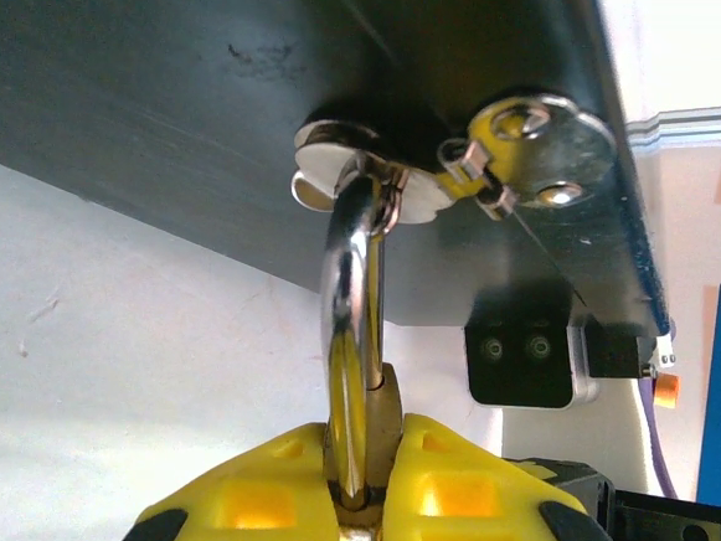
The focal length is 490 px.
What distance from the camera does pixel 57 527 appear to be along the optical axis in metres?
0.114

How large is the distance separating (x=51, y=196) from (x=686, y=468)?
2.241 ft

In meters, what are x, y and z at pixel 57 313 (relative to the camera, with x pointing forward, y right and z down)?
(0.109, -0.069, 0.010)

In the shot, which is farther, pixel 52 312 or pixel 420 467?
pixel 52 312

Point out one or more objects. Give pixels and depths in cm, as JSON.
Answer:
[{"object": "padlock", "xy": [351, 310], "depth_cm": 6.0}]

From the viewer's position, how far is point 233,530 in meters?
0.057

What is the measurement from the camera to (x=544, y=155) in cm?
5.9

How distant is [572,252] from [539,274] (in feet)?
0.062

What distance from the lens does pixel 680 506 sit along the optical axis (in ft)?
0.486

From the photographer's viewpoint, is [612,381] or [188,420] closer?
[188,420]

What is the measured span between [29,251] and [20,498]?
0.055 metres

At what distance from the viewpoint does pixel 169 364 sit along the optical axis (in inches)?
5.27

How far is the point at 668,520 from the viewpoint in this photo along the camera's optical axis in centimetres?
14.6

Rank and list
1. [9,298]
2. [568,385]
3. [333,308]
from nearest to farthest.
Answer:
[333,308], [9,298], [568,385]

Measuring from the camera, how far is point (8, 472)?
0.104 metres

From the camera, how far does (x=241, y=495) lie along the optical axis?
0.217 ft

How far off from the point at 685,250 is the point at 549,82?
2.422 ft

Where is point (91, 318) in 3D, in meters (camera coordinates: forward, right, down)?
(0.115, -0.065, 0.011)
